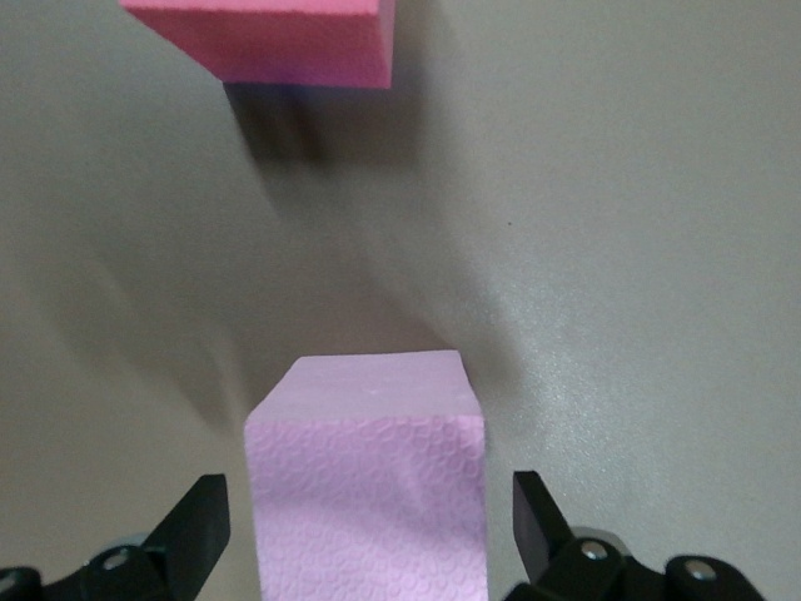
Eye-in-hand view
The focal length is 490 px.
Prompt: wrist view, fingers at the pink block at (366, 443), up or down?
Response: Up

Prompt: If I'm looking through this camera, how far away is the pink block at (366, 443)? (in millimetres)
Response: 120mm

